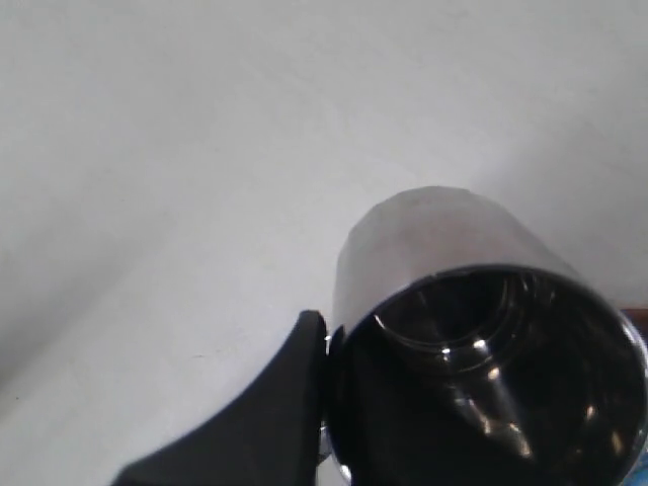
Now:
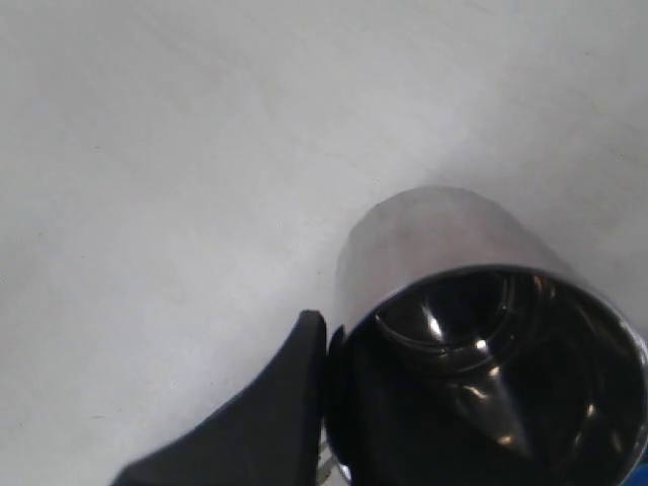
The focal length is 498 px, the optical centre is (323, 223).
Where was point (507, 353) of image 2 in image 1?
moved
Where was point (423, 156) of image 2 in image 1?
[460, 161]
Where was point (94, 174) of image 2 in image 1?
[206, 168]
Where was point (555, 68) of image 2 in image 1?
[563, 99]
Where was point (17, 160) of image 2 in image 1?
[148, 155]
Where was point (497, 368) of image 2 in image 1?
moved
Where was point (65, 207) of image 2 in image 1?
[182, 191]
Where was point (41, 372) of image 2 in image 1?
[154, 317]
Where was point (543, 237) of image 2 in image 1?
[551, 226]
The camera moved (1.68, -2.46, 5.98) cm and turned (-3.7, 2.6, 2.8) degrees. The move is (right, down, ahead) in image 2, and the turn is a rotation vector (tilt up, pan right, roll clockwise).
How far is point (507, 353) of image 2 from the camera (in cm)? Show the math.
Match in image 1: it moved, so can't triangulate
Estimated depth ≈ 15.1 cm
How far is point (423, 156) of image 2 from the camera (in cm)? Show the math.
Match in image 1: (460, 161)
Lens distortion: small
Without the rotation = (460, 161) rotated by (3.7, -2.6, -2.8) degrees = (433, 123)
Disparity in y = 123 - 156 = -33 px
Pixels from centre = 123 - 223 = -100 px
Depth = (focal length · move down - pixels from centre · move ahead) / disparity = (498 · (-2.46) - (-100) · 5.98) / (-33) = (-1225.08 - (-598)) / (-33) = -627.08 / (-33) = 19.0 cm
